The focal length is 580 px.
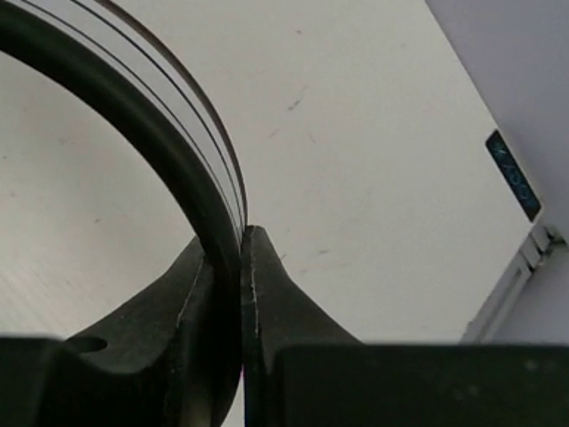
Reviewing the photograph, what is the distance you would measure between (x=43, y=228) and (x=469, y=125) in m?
0.45

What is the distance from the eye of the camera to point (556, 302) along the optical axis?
63.8cm

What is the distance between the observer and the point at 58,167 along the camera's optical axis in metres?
0.38

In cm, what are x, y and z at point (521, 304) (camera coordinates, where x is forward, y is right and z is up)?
(66.6, 26.5, -10.1)

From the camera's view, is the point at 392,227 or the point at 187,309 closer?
the point at 187,309

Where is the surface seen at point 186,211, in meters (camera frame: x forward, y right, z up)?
(0.109, -0.019, 0.000)

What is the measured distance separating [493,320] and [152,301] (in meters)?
0.60

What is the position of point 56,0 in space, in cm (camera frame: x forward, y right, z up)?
(10.4, -4.3, 4.0)

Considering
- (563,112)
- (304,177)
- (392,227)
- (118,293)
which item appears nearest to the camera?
(118,293)

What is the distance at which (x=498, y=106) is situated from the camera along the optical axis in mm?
646

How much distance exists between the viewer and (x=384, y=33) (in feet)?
1.88

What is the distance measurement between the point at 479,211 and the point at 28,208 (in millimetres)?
448

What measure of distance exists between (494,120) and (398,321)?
0.897 ft

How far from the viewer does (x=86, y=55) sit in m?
0.10

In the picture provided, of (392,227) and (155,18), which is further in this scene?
(392,227)

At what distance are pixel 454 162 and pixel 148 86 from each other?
0.54 m

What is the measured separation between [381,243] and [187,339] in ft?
1.51

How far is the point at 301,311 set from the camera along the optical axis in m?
0.09

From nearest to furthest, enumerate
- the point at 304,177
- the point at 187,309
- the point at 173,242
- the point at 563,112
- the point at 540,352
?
the point at 540,352 → the point at 187,309 → the point at 173,242 → the point at 304,177 → the point at 563,112

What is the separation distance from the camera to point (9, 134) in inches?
14.20

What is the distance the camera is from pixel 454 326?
0.57 metres

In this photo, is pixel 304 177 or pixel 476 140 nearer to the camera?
pixel 304 177

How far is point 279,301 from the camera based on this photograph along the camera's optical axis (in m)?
0.09
